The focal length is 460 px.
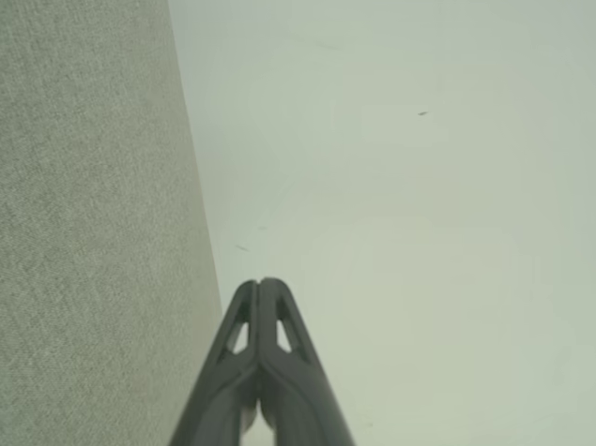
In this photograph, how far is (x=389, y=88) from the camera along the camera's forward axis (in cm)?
51.7

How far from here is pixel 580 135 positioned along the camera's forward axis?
526 mm

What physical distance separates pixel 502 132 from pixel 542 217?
0.116 m

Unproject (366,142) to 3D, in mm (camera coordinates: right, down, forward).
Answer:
(76, -88, 530)

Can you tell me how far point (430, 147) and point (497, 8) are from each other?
14.6 centimetres

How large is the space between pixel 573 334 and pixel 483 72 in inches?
14.22

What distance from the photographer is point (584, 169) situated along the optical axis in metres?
0.538

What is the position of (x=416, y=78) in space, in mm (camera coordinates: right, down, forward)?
(124, -152, 514)

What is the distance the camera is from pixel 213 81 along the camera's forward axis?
52.0 centimetres

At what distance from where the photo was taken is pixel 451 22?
1.638 ft

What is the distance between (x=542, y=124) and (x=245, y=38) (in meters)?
0.334

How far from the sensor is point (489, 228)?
0.562 m

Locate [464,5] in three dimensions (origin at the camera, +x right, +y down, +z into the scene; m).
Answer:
(0.166, -0.218, 0.496)

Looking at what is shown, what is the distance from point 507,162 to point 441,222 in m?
0.094

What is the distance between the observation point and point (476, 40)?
0.503m

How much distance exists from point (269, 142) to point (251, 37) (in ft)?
0.368

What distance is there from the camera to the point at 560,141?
53.0 centimetres

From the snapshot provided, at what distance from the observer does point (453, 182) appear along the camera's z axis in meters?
0.545
